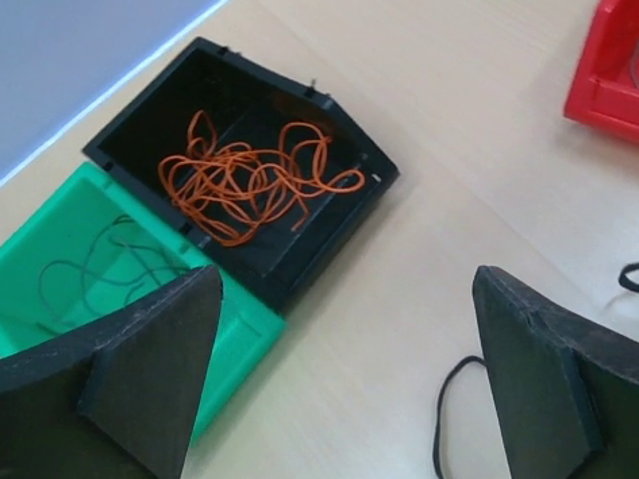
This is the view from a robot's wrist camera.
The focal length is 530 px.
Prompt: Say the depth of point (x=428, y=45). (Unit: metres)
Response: It's roughly 0.408 m from the lens.

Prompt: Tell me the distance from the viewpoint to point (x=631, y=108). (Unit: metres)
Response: Roughly 0.285 m from the viewpoint.

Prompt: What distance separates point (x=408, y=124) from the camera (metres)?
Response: Close to 0.386 m.

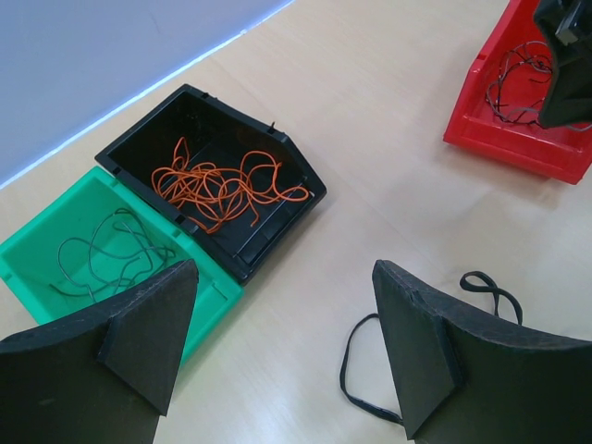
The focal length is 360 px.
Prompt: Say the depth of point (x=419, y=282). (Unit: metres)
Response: It's roughly 0.113 m from the lens.

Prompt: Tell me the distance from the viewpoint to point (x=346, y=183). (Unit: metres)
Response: Roughly 0.377 m from the viewpoint.

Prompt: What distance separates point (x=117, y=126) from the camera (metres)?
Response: Close to 0.471 m.

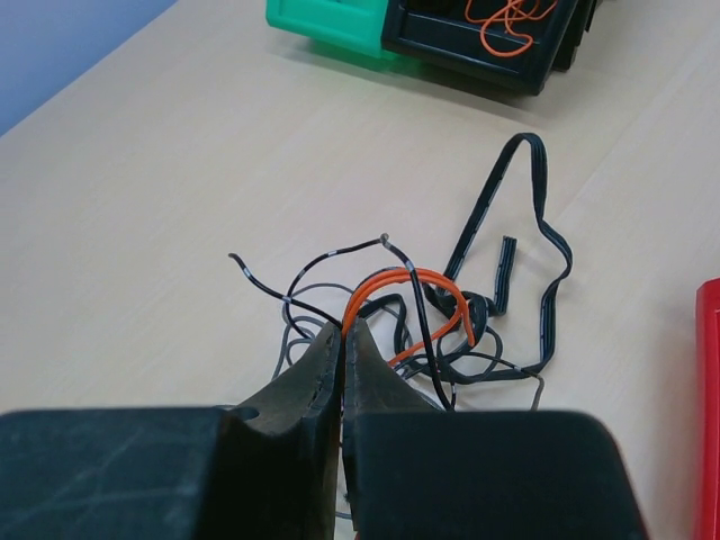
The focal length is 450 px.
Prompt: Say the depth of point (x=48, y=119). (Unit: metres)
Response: It's roughly 0.443 m from the lens.

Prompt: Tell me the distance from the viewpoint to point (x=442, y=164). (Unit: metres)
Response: Roughly 0.291 m from the viewpoint.

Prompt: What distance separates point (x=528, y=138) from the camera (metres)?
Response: Close to 0.247 m.

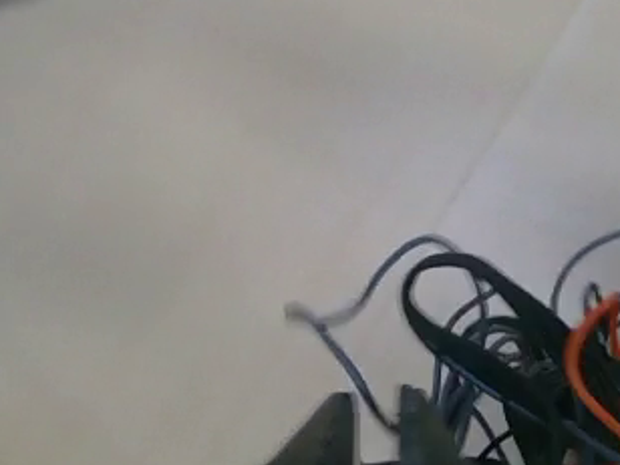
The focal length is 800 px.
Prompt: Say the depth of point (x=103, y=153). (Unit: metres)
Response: It's roughly 0.384 m from the lens.

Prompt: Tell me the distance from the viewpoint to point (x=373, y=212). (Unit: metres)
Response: Roughly 0.282 m from the viewpoint.

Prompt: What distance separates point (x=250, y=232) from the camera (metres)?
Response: Close to 0.313 m.

